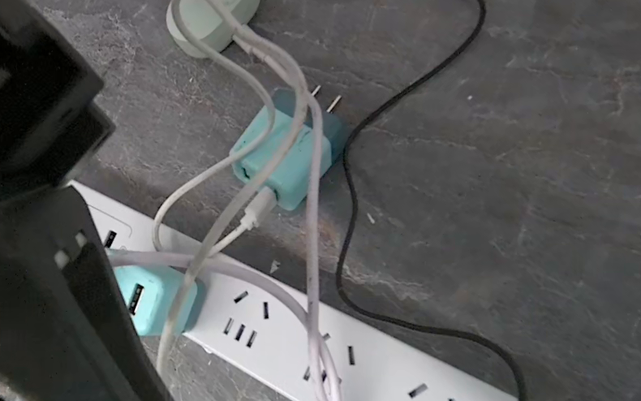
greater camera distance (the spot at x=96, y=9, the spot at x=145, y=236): spot at x=96, y=9
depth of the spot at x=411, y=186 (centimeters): 32
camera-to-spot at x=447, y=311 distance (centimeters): 30
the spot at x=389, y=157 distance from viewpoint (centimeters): 32
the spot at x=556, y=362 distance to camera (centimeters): 29
